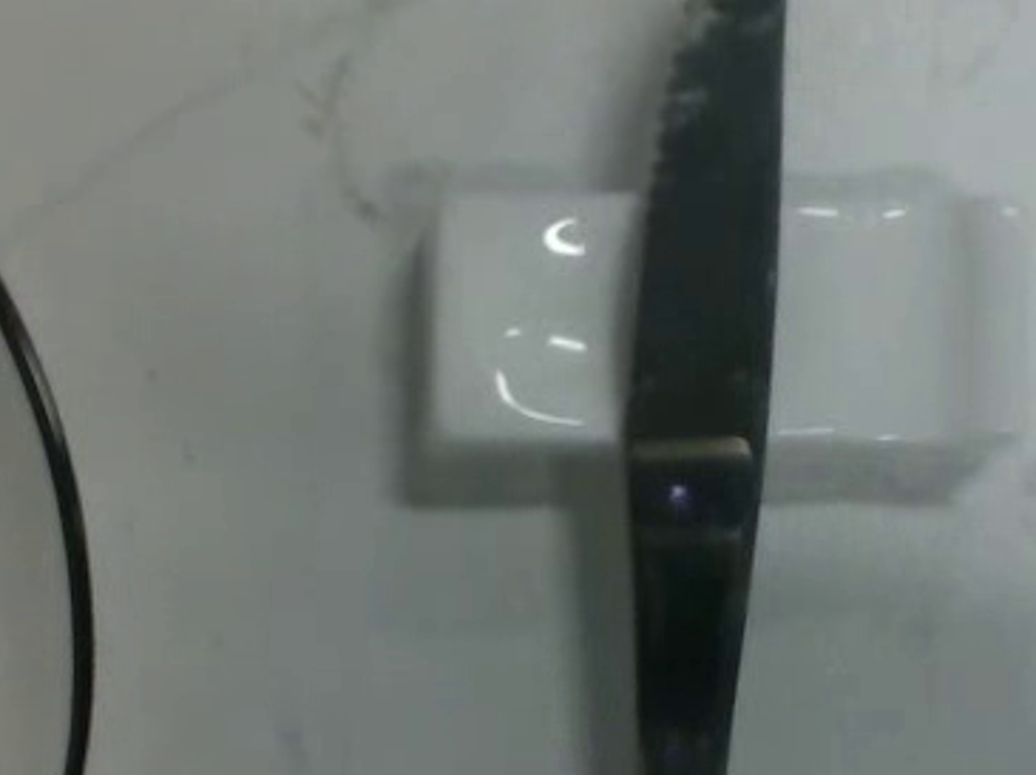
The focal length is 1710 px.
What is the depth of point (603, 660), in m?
0.21
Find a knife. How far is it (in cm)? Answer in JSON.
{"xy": [696, 415], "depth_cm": 19.7}
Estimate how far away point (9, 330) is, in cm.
20.2
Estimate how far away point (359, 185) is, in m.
0.22
